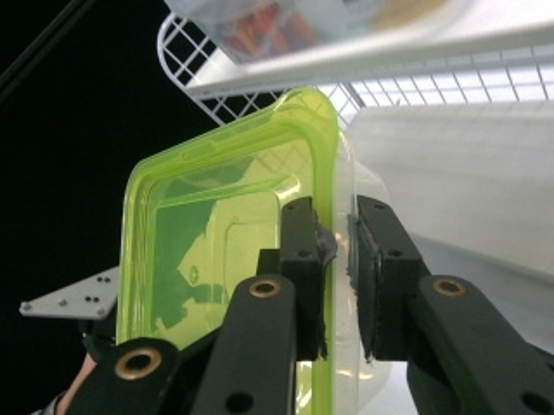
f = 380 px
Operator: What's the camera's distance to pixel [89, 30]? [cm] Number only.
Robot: 103.6
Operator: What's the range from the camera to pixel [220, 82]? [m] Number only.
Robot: 0.298
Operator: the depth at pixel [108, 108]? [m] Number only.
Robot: 1.100
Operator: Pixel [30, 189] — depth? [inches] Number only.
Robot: 41.2
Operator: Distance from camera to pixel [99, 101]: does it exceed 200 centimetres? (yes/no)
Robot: No.
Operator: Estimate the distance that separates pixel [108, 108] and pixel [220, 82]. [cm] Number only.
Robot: 93.2
